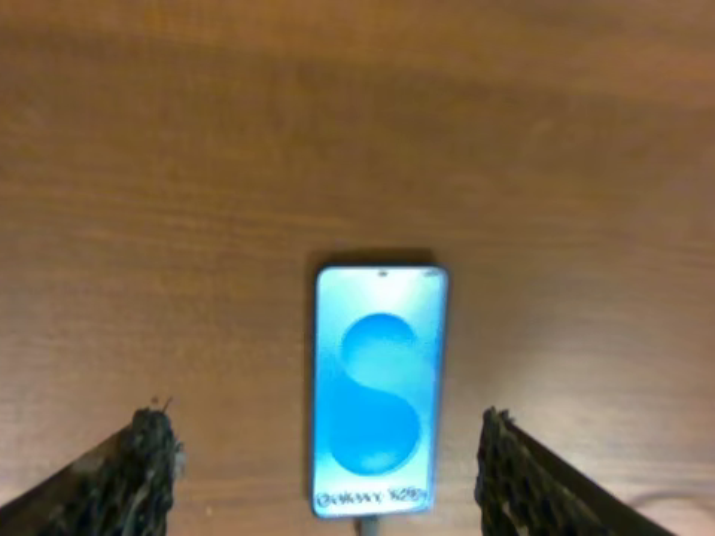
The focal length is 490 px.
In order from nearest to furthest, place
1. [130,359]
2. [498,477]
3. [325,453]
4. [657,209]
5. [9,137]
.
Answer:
[498,477]
[9,137]
[130,359]
[325,453]
[657,209]

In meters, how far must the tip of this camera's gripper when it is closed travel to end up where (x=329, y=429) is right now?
0.20

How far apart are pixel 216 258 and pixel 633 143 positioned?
0.25 metres

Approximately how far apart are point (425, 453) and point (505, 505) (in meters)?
0.22

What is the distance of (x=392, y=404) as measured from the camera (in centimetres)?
28.7

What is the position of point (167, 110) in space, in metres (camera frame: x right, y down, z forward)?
(-0.097, -0.080, 0.242)

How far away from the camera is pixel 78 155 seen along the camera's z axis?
0.24m

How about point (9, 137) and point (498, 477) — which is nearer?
point (498, 477)

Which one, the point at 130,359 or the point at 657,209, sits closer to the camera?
the point at 130,359

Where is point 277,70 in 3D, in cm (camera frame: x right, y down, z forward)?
(-4.1, -10.2, 24.8)

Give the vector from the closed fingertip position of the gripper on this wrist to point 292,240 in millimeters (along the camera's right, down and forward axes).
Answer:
(-31, -49, 171)

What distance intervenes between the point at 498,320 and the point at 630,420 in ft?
0.41

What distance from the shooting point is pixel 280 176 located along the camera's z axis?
25.9cm

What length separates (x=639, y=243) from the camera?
0.31 metres

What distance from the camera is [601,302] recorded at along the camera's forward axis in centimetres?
31.1

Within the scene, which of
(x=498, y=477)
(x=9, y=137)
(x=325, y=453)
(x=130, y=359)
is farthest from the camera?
(x=325, y=453)

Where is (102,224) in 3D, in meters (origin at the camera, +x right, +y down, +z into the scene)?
(-0.133, -0.023, 0.245)

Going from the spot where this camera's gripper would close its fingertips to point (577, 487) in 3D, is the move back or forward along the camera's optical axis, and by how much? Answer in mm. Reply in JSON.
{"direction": "back", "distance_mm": 26}

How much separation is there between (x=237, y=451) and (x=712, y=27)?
1.231ft

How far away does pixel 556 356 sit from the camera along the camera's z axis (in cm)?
31.2

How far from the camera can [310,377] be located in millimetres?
283

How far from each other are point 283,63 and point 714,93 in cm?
25.9

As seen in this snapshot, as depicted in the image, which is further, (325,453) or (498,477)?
(325,453)

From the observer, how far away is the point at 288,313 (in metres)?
0.27

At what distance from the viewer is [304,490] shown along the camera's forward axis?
11.66 inches

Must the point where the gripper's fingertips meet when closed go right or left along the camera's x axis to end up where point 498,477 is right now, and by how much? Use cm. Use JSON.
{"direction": "right", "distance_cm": 3.2}

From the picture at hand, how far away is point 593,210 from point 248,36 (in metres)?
0.22
